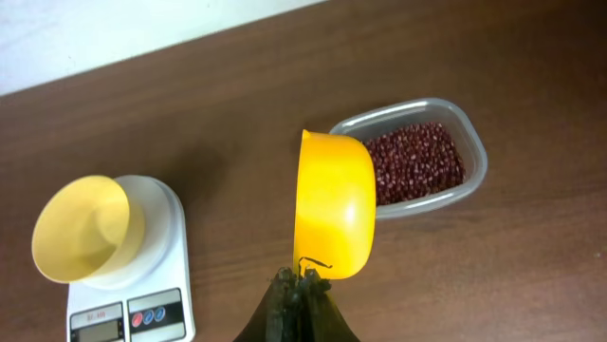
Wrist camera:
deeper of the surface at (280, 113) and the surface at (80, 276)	the surface at (280, 113)
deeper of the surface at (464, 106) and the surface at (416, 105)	the surface at (464, 106)
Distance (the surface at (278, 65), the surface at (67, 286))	43.3 cm
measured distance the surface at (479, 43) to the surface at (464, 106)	11.7 cm
